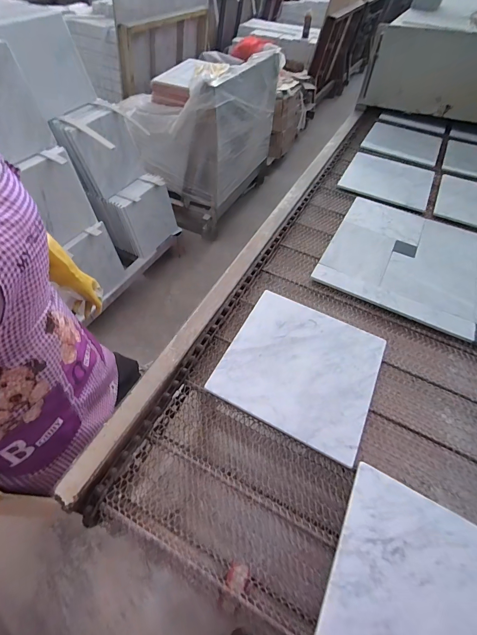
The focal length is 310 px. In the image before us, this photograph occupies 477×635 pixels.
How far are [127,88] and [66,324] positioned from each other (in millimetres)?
2363

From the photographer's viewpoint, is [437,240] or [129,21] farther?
[129,21]

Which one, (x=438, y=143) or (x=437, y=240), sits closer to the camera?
(x=437, y=240)

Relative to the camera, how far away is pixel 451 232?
1.016 m

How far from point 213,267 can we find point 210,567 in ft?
4.871

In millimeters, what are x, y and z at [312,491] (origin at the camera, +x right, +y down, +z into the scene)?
(125, 297, 545)

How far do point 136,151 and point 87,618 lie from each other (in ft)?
5.934

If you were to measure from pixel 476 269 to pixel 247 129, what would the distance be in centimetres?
145.9

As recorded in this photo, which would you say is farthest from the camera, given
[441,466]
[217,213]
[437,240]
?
[217,213]

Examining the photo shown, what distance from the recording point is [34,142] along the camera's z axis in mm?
1059

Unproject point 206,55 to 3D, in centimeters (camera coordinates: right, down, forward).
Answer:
(-22.6, -181.6, 213.9)

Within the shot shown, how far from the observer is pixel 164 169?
1725 millimetres

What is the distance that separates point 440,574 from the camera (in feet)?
1.531

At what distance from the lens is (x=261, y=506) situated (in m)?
0.523

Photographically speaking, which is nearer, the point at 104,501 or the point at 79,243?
the point at 104,501

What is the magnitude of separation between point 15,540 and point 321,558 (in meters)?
1.064

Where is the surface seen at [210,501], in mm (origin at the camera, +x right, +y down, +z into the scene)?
(-48, 309, 529)

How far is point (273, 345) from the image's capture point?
694 millimetres

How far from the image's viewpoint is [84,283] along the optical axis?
2.654 ft

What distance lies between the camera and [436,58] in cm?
134.1

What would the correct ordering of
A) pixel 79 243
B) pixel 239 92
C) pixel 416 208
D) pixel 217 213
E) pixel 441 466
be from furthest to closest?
1. pixel 217 213
2. pixel 239 92
3. pixel 79 243
4. pixel 416 208
5. pixel 441 466

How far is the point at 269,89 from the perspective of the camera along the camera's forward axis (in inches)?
71.82

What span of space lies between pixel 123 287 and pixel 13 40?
1.014 metres
